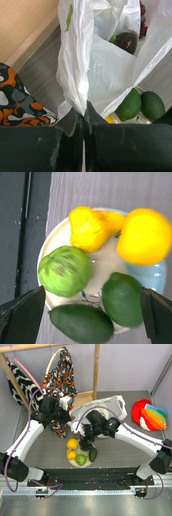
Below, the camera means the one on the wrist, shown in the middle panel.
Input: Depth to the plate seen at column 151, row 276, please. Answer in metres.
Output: Approx. 0.303 m.
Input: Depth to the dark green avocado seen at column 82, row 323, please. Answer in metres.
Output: Approx. 0.256 m.
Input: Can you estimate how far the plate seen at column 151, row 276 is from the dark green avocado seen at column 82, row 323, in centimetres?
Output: Approx. 13.8 cm.
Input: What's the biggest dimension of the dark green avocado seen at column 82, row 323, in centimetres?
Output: Approx. 9.6 cm.
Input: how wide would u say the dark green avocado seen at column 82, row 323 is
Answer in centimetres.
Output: Approx. 5.3 cm.
